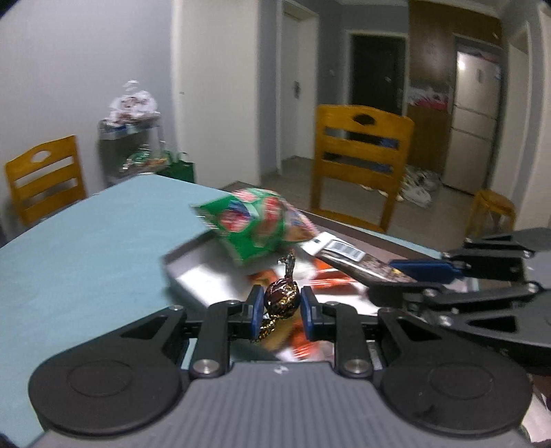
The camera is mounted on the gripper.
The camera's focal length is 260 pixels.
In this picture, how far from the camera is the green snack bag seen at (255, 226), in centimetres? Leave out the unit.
28.2
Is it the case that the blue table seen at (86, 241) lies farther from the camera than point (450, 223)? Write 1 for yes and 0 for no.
0
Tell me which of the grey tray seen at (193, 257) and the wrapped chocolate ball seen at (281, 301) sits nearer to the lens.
wrapped chocolate ball
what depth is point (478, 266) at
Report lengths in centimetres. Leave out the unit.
13.9
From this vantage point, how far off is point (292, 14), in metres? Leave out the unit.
2.260
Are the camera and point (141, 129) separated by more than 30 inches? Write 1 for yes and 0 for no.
1
